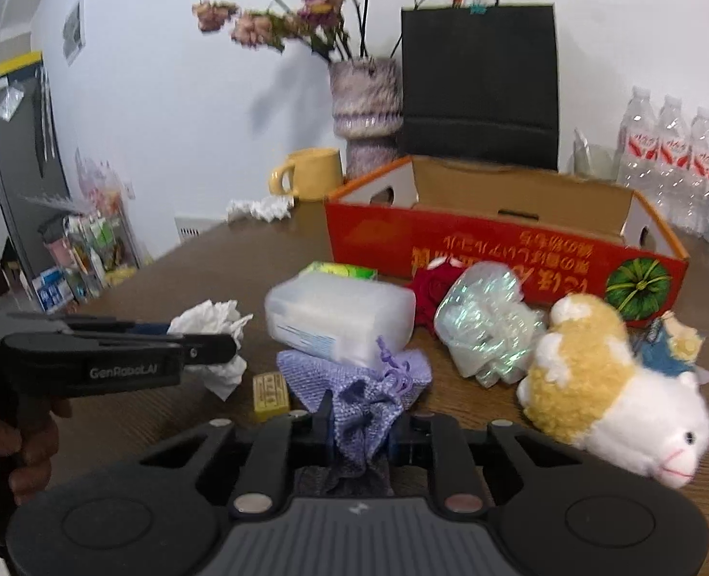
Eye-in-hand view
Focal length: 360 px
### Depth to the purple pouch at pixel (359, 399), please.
Estimated at 12.2cm.

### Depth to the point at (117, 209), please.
Estimated at 144.7cm.

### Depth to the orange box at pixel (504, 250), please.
Estimated at 26.7cm.

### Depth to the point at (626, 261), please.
Estimated at 21.4cm.

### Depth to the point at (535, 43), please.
Estimated at 37.1cm.

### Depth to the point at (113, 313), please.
Estimated at 34.9cm.

